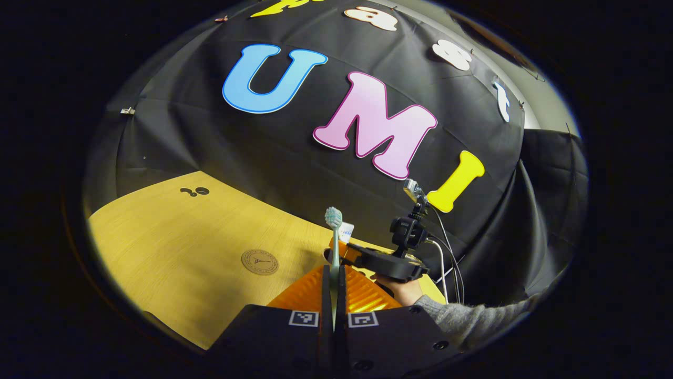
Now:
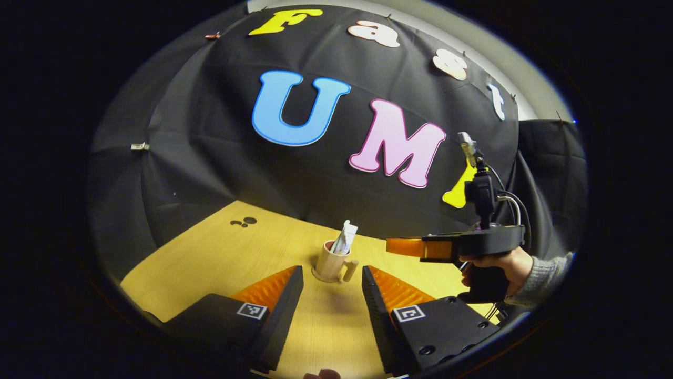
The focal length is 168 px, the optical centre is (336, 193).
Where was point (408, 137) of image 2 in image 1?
[389, 116]
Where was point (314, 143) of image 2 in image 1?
[277, 111]
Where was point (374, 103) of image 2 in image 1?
[352, 75]
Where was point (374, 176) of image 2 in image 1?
[342, 156]
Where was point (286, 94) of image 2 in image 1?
[260, 64]
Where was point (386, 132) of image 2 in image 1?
[362, 107]
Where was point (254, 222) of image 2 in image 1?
[205, 193]
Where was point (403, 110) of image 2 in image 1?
[386, 86]
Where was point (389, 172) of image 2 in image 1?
[361, 154]
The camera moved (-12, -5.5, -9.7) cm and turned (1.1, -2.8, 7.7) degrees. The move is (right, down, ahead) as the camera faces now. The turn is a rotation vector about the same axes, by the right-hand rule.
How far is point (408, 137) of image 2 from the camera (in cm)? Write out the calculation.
Match in image 1: (389, 116)
Lens distortion: too large to triangulate
Depth ≈ 57.3 cm
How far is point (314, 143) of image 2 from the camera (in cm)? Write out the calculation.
Match in image 1: (277, 111)
Lens distortion: too large to triangulate
Depth ≈ 56.4 cm
